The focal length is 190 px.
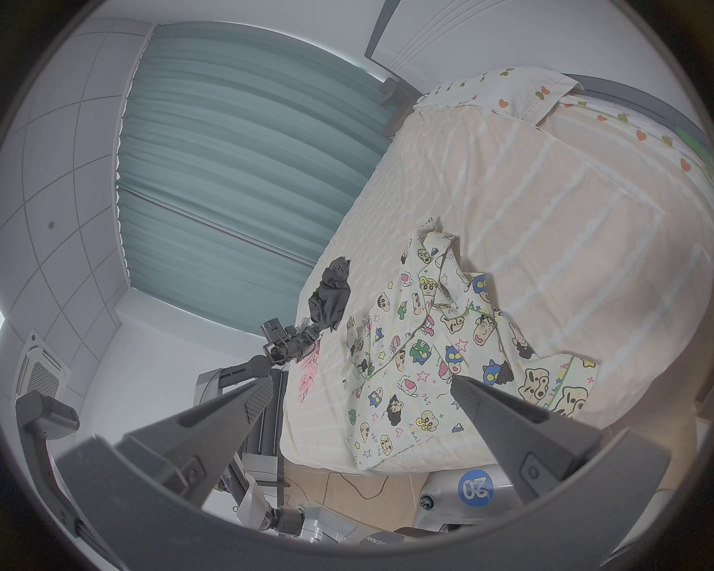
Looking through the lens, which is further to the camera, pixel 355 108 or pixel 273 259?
pixel 273 259

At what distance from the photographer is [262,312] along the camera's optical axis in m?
2.423

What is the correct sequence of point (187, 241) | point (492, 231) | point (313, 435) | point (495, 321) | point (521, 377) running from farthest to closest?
point (187, 241) → point (313, 435) → point (492, 231) → point (495, 321) → point (521, 377)

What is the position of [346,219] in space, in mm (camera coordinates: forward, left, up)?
(1351, 74, 484)

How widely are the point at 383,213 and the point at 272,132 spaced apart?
1.209 metres

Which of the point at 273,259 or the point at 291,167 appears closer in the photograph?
the point at 291,167

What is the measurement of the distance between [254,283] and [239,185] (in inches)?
44.17

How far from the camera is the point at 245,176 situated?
1.348 m

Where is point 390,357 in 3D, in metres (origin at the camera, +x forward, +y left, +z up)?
(0.461, -0.083, -0.179)

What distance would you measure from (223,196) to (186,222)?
548 mm

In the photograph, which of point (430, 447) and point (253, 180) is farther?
point (253, 180)

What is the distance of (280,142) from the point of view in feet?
4.028

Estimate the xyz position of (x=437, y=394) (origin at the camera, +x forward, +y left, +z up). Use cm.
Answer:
(31.0, -14.8, -19.9)

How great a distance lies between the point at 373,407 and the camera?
0.439m

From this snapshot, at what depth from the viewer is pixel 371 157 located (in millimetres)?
1395

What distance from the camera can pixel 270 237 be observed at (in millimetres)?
1766

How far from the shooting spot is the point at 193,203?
4.567 feet

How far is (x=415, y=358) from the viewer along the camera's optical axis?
0.387 m

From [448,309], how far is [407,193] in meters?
0.460

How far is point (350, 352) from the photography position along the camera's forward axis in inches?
24.88

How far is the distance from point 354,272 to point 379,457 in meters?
0.696

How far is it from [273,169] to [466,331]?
171.9 cm

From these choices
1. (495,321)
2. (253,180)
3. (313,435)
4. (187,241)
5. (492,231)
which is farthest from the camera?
(187,241)
